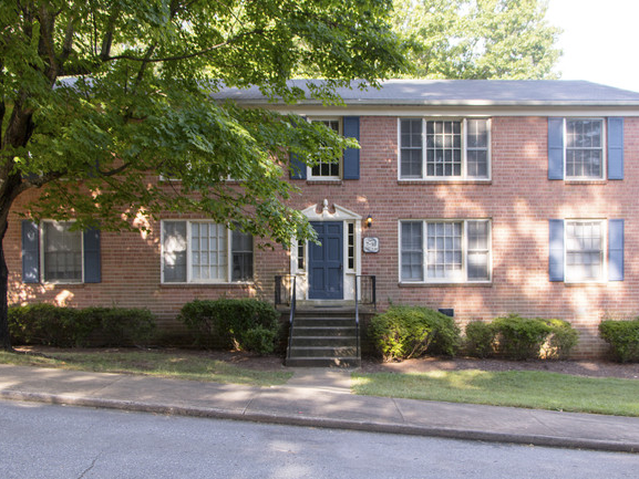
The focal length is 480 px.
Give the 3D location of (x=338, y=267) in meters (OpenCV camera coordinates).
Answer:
(0.48, 0.72, 12.49)

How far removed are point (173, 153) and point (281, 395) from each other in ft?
12.4

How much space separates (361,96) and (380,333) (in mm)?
6149

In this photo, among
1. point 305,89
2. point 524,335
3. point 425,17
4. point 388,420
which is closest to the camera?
point 388,420

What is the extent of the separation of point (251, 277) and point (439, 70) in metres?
18.8

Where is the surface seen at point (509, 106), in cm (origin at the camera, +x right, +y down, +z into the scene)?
(485, -339, 1239)

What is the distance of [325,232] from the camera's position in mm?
12473

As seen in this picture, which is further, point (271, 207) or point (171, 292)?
point (171, 292)

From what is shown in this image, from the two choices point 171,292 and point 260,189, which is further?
point 171,292

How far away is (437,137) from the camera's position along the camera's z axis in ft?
41.7

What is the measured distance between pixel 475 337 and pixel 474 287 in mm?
1429

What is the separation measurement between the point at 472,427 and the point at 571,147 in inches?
372

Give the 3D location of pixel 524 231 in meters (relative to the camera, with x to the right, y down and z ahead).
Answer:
(5.30, -0.20, 12.59)

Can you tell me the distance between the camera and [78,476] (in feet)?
13.2

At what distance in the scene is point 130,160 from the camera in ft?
26.3

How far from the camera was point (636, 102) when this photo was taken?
12.3 m

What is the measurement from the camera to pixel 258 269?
12388 millimetres

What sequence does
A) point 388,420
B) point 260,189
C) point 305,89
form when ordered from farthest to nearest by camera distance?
point 305,89 → point 260,189 → point 388,420

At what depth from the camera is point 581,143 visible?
12.7m

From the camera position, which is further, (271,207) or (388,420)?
(271,207)

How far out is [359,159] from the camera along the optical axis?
12.5 metres

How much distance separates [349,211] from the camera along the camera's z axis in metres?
12.4

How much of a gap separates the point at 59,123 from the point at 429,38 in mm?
22896
